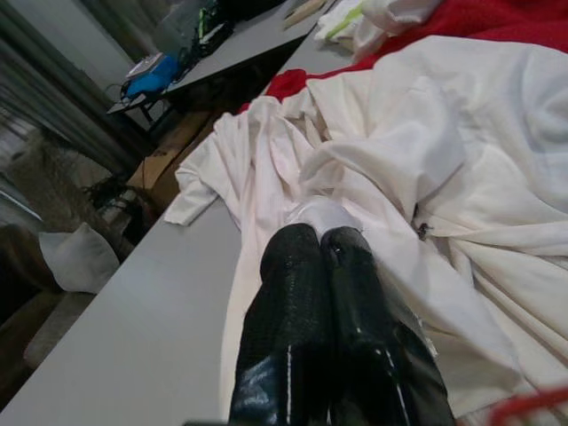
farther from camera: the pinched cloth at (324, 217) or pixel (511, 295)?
Pixel (511, 295).
